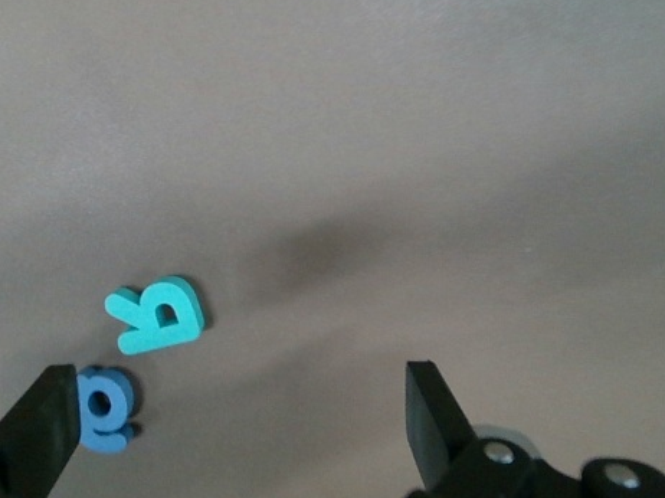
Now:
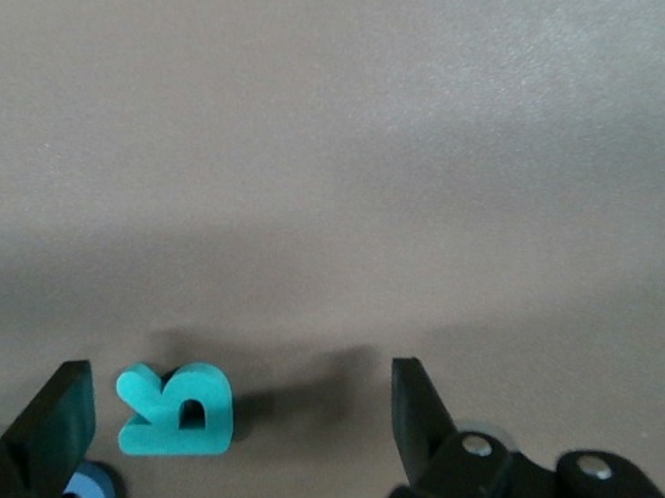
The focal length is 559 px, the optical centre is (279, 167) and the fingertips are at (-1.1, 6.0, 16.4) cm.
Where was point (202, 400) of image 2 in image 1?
[171, 303]
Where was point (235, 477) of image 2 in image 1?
[214, 352]
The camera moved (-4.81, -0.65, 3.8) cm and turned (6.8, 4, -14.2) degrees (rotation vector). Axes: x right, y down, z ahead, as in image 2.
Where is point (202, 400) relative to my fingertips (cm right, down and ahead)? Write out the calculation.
In image 1: (171, 303)
Lens distortion: small
Corrected for the turn = (171, 303) rotated by (-6.8, -4, 14.2) degrees = (85, 340)
Shift in x = 85 - 202 = -117 px
Pixels from centre = 85 - 279 = -194 px
Depth = (focal length × move right - pixels from centre × move ahead) / shift = (559 × (-4.81) - (-194) × 3.8) / (-117) = (-2688.79 - (-737.2)) / (-117) = -1951.59 / (-117) = 16.7 cm
Right of the camera = (x - centre x) × depth / focal length = (202 - 279) × 16.7 / 559 = -2.3 cm
Down from the camera = (y - centre y) × depth / focal length = (400 - 167) × 16.7 / 559 = 7.0 cm
From the fingertips = (right, down, depth) - fingertips = (-2.3, 7.0, 16.7) - (-1.1, 6.0, 16.4) = (-1.2, 1.0, 0.3) cm
Between the fingers? maybe
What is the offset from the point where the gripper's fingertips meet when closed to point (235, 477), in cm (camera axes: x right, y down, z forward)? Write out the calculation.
In image 1: (214, 352)
Lens distortion: small
Corrected for the turn = (214, 352) rotated by (-6.8, -4, 14.2) degrees = (116, 403)
Shift in x = 116 - 235 = -119 px
Pixels from centre = 116 - 279 = -163 px
Depth = (focal length × move right - pixels from centre × move ahead) / shift = (559 × (-4.81) - (-163) × 3.8) / (-119) = (-2688.79 - (-619.4)) / (-119) = -2069.39 / (-119) = 17.4 cm
Right of the camera = (x - centre x) × depth / focal length = (235 - 279) × 17.4 / 559 = -1.4 cm
Down from the camera = (y - centre y) × depth / focal length = (477 - 167) × 17.4 / 559 = 9.6 cm
From the fingertips = (right, down, depth) - fingertips = (-1.4, 9.6, 17.4) - (-1.1, 6.0, 16.4) = (-0.3, 3.6, 1.0) cm
Between the fingers? no
